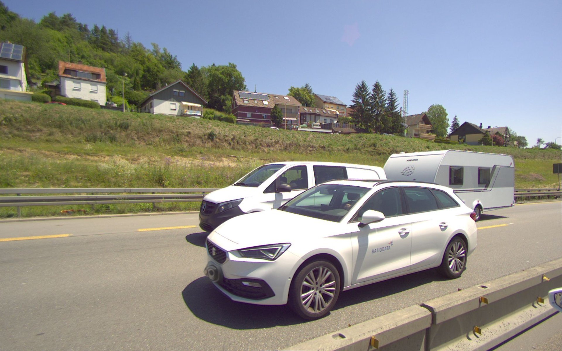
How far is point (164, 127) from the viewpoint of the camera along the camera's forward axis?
38056 millimetres

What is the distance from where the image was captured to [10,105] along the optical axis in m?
30.2

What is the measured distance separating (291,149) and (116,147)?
83.8ft

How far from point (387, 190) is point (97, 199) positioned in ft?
32.8

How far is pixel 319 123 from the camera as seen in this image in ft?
253

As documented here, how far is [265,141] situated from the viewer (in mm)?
46301

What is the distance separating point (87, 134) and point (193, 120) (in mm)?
14349

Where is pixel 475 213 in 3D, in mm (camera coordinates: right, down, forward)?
(3196, 581, 4791)

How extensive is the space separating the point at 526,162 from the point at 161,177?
82.5 m

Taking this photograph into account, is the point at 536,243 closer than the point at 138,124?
Yes

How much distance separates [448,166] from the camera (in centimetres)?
973

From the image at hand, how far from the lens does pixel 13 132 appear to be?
2725 centimetres

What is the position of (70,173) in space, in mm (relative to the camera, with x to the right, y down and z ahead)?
(-10325, -192, 14011)

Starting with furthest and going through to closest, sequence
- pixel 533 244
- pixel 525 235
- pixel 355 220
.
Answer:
pixel 525 235 > pixel 533 244 > pixel 355 220

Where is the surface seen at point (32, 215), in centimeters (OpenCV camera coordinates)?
(-799, 114, 917)

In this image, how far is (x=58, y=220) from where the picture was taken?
29.1 feet

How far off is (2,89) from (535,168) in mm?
90916

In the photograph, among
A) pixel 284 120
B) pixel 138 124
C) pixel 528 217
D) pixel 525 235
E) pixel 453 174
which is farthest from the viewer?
pixel 284 120

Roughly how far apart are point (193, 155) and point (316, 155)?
20.0 meters

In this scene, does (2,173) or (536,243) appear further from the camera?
(2,173)

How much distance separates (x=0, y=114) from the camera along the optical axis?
27656mm

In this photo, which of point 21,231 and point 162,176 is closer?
point 21,231

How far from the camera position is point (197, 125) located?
4214 cm
